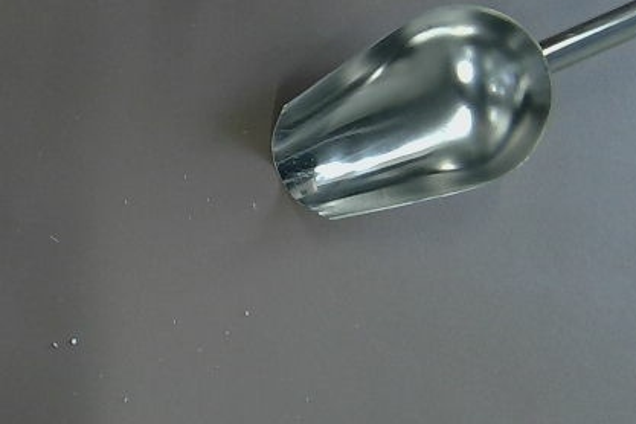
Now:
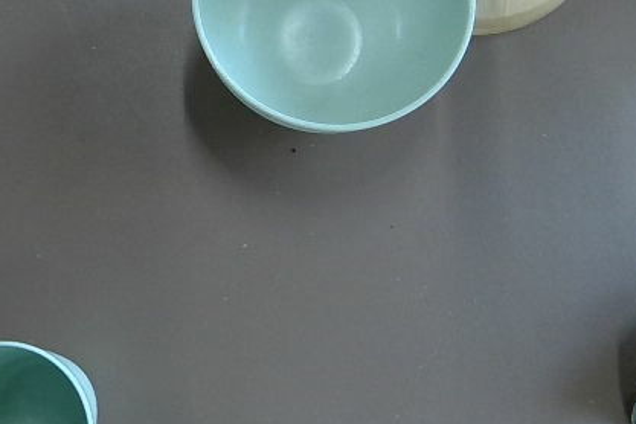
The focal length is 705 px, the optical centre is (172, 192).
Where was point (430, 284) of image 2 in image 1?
[128, 10]
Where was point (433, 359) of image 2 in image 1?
[117, 74]
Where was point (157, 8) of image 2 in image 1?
out of view
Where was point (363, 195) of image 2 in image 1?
out of view
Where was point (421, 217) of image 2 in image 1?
out of view
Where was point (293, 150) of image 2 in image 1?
out of view
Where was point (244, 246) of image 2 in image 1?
out of view
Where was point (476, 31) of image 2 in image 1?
out of view
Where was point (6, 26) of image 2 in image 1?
out of view
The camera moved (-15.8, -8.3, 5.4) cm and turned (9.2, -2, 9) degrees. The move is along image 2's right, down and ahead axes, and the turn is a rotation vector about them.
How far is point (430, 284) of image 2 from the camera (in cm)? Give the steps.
In image 1: (128, 10)
Lens distortion: small
With the camera's turn undone = (128, 10) rotated by (-9.2, 2, -9) degrees = (135, 134)
Shift in x = 135 - 430 = -295 px
Pixels from centre = 135 - 172 = -37 px
Depth = (focal length * move right - pixels from centre * move ahead) / shift = (705 * (-15.8) - (-37) * 5.4) / (-295) = (-11139 - (-199.8)) / (-295) = -10939.2 / (-295) = 37.1 cm
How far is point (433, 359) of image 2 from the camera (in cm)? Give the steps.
In image 1: (117, 74)
Lens distortion: small
With the camera's turn undone = (117, 74) rotated by (-9.2, 2, -9) degrees = (134, 196)
Shift in x = 134 - 433 = -299 px
Pixels from centre = 134 - 172 = -38 px
Depth = (focal length * move right - pixels from centre * move ahead) / shift = (705 * (-15.8) - (-38) * 5.4) / (-299) = (-11139 - (-205.2)) / (-299) = -10933.8 / (-299) = 36.6 cm
